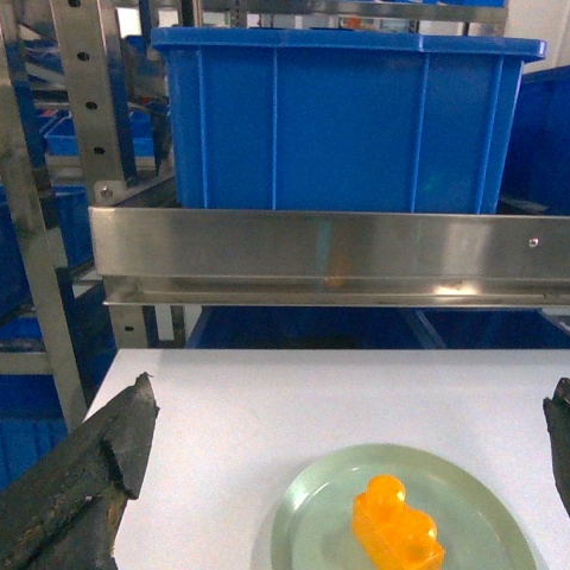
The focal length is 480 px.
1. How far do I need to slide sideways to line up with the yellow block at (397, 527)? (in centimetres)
right: 5.4 cm
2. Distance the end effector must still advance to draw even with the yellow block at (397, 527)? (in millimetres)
113 mm
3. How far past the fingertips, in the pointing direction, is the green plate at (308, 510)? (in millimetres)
157 mm
